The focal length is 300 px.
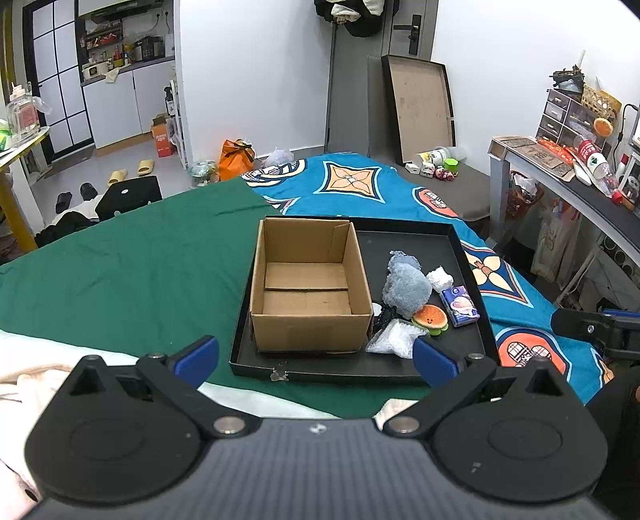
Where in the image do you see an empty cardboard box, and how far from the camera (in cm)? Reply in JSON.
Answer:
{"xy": [308, 284], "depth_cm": 50.3}

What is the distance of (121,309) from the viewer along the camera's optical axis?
0.465 m

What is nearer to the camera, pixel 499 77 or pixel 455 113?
pixel 499 77

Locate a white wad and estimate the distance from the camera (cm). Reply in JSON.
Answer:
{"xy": [439, 278], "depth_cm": 50.2}

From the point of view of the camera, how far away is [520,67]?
67.0cm

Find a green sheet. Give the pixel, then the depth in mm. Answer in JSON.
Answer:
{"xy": [127, 272], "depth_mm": 534}

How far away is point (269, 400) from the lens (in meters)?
0.359

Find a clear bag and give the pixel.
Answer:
(393, 340)

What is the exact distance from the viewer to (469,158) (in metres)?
1.061

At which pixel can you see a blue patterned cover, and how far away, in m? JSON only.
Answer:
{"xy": [359, 184], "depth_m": 0.784}

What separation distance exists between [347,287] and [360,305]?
9.1 cm

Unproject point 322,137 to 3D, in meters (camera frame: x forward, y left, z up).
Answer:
(1.928, -0.044, 0.889)

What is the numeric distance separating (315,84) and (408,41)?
74.4 centimetres

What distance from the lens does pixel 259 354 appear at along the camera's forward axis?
0.410 metres

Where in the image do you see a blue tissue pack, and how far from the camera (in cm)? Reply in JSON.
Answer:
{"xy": [460, 306], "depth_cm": 46.7}

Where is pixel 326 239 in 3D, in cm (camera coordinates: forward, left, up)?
(50.7, -1.8, 4.5)

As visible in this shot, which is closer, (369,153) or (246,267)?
(246,267)

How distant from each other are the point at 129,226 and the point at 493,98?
1262 millimetres

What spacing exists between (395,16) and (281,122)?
37.49 inches

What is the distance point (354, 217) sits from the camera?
0.608 metres

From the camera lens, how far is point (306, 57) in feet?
4.815

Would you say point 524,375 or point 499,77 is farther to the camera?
point 499,77

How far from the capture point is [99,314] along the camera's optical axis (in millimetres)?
452
